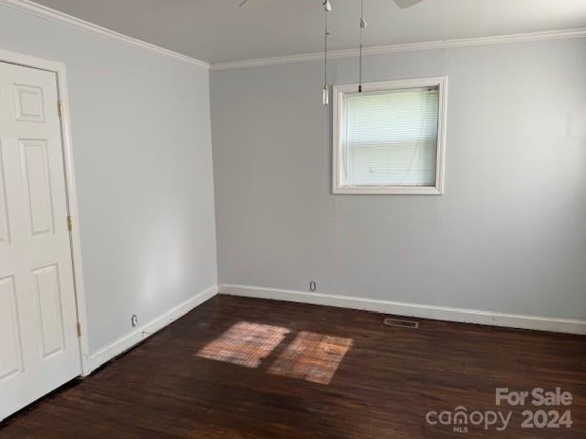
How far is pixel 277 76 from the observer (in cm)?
413

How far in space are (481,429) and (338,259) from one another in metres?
2.09

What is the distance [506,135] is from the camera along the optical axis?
3.51 m

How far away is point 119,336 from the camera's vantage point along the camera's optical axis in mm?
3301

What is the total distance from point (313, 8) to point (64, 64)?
67.8 inches

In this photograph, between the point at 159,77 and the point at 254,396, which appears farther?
the point at 159,77

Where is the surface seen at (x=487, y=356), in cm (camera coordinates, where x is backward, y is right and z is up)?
(-319, 152, -106)

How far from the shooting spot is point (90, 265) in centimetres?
302

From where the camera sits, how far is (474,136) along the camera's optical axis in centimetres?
359

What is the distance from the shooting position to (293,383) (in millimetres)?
2846

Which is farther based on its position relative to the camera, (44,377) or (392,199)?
(392,199)

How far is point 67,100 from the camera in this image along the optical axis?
9.11 feet

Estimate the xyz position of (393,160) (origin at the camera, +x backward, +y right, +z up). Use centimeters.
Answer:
(-389, 96, 56)

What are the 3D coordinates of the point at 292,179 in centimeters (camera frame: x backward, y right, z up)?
(-424, -1, 42)

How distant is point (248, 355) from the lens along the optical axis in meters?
3.27

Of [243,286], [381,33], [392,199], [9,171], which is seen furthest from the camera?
[243,286]

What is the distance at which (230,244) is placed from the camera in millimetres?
4603

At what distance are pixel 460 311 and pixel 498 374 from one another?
94 centimetres

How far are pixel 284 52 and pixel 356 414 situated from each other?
3.13m

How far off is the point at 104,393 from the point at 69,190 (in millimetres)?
1414

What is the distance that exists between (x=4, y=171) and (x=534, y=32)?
13.0 ft

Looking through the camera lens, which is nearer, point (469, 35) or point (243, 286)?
point (469, 35)

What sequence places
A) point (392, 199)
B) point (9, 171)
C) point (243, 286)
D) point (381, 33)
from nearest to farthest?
point (9, 171) < point (381, 33) < point (392, 199) < point (243, 286)
